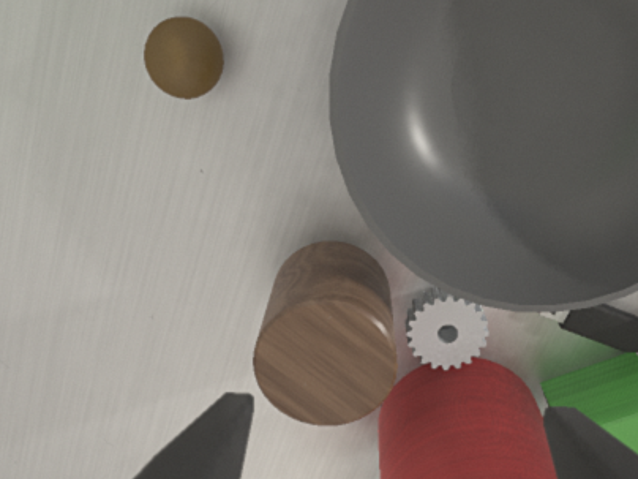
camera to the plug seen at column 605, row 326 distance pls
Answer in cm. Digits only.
29.5
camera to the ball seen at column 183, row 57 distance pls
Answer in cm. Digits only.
24.8
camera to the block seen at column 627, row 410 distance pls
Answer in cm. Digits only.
27.1
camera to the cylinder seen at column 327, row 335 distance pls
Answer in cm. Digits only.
24.1
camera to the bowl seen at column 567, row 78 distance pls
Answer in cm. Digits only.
26.6
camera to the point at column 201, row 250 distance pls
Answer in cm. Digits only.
30.2
